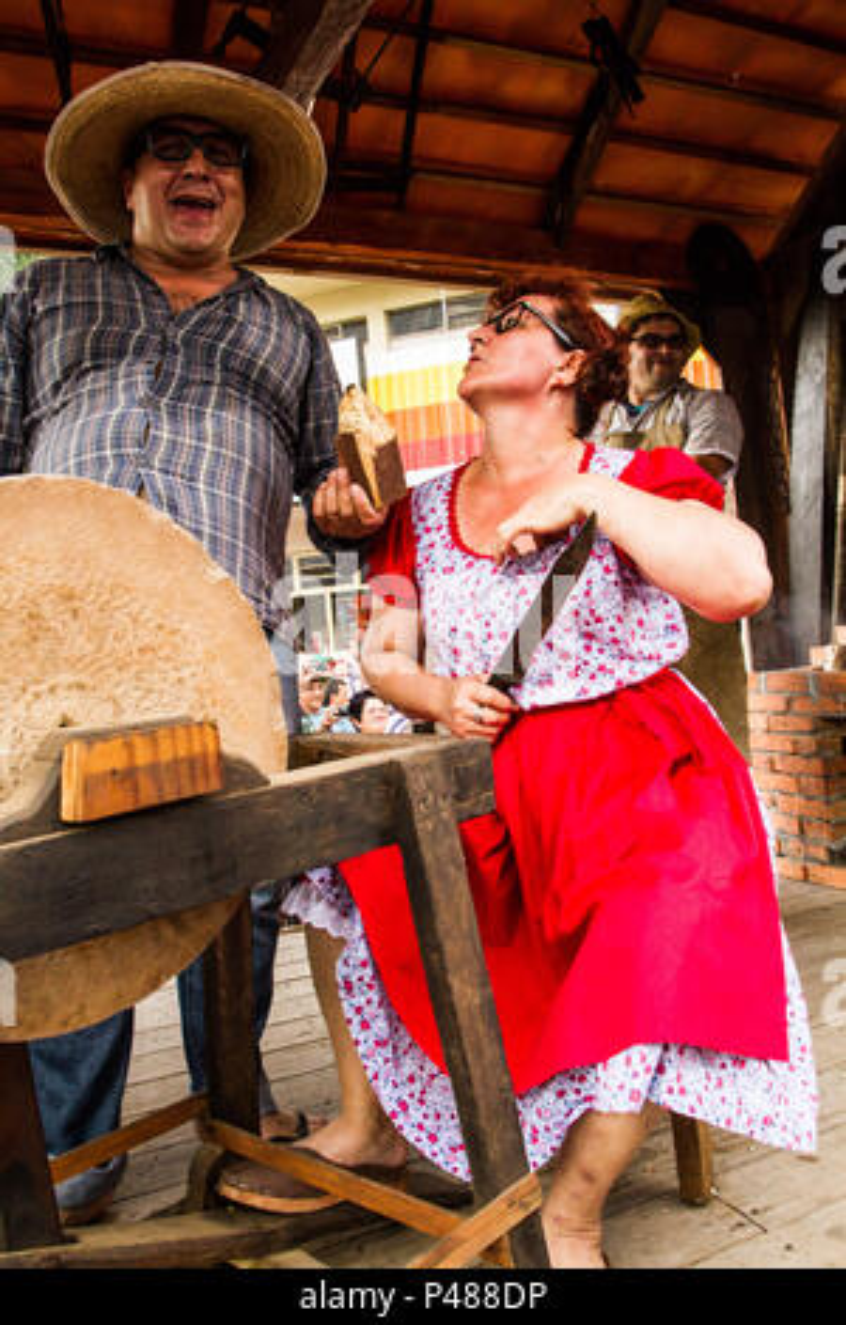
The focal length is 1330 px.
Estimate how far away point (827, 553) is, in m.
4.190
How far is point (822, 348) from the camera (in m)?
4.162
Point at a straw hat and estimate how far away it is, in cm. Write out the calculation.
Location: (201, 97)
Endpoints: (49, 136), (325, 159)
Apparent span = √((325 − 49)² + (159 − 136)²) = 277 px
Physical span ≈ 40.6 cm
Depth = focal length × physical span ÷ apparent span = 1330 × 40.6 ÷ 277 = 194.9 cm
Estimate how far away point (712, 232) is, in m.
4.249
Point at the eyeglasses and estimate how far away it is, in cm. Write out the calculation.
Location: (190, 142)
Endpoints: (142, 139), (246, 153)
Apparent span = √((246 − 142)² + (153 − 139)²) = 105 px
Physical span ≈ 15.0 cm
Depth = focal length × physical span ÷ apparent span = 1330 × 15.0 ÷ 105 = 190.0 cm
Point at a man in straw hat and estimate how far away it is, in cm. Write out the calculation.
Location: (695, 438)
Endpoints: (650, 291), (740, 748)
Apparent span = √((740 − 650)² + (748 − 291)²) = 466 px
Physical span ≈ 117.6 cm
Depth = focal length × physical span ÷ apparent span = 1330 × 117.6 ÷ 466 = 335.6 cm
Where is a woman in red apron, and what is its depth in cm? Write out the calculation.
Location: (573, 793)
Endpoints: (531, 286), (599, 1258)
Apparent span = √((599 − 531)² + (1258 − 286)²) = 974 px
Physical span ≈ 120.1 cm
Depth = focal length × physical span ÷ apparent span = 1330 × 120.1 ÷ 974 = 164.0 cm
